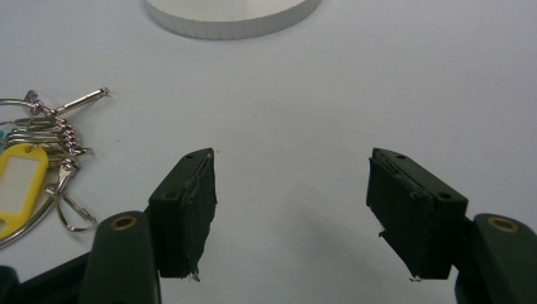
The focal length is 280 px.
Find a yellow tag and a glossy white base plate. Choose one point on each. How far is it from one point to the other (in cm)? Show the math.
Yellow tag: at (24, 158), depth ≈ 14.2 cm
Glossy white base plate: at (204, 19), depth ≈ 21.0 cm
Offset in the image plane ≈ 13.1 cm
Depth offset = 21.0 - 14.2 = 6.8 cm
Straight-line distance = √(offset in the image plane² + depth offset²) = √(13.1² + 6.8²) = 14.8 cm
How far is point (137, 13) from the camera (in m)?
0.243
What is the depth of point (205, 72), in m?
0.197
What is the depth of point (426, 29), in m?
0.217
